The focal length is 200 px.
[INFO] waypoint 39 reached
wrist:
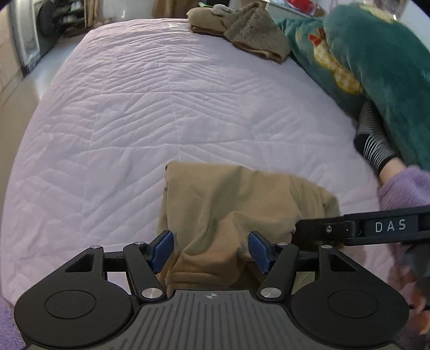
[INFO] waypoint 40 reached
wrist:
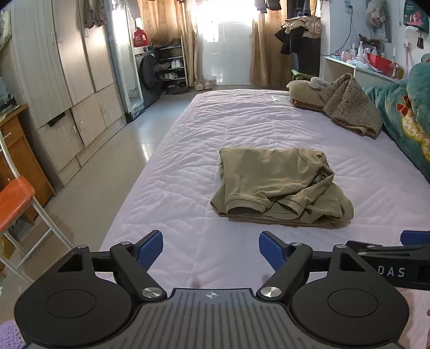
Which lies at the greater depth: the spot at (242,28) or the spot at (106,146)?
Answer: The spot at (242,28) is further.
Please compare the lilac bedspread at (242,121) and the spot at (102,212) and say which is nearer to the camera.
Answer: The lilac bedspread at (242,121), I think.
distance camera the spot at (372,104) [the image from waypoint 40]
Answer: I'd say 20.1 inches.
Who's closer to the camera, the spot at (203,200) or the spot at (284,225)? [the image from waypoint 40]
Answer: The nearer one is the spot at (284,225).
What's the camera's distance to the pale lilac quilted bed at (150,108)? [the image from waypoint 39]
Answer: 12.1 inches.
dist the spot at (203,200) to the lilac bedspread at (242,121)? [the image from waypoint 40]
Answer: Approximately 12.8 inches.
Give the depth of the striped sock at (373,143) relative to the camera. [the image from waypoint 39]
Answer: Around 14.2 inches.
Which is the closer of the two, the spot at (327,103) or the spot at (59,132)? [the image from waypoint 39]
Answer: the spot at (59,132)
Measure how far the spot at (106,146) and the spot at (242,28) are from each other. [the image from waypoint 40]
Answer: About 98.9 inches, straight-line.
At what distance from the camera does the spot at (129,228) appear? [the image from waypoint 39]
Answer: The spot at (129,228) sits about 8.0 inches away.
